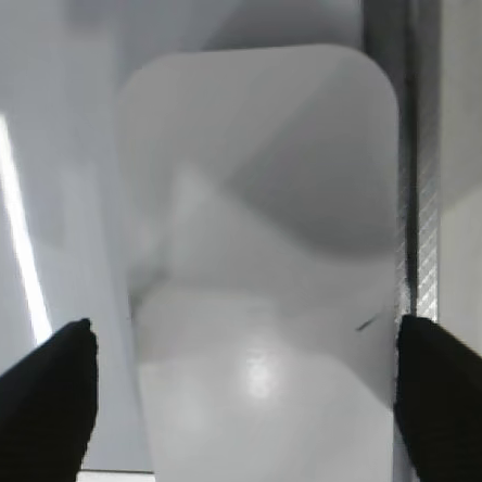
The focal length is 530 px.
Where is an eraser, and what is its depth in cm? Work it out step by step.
Position in the image: (257, 271)
Edge pixels: (129, 282), (395, 282)
Apparent size = 395 − 129 = 266 px
Physical size ≈ 5.9 cm
Depth = focal length × physical size / apparent size = 530 × 5.9 / 266 = 11.8 cm
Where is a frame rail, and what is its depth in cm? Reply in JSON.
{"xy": [416, 162], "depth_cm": 14.1}
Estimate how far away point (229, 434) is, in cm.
13.1
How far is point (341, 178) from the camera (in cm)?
11.0
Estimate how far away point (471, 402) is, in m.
0.086
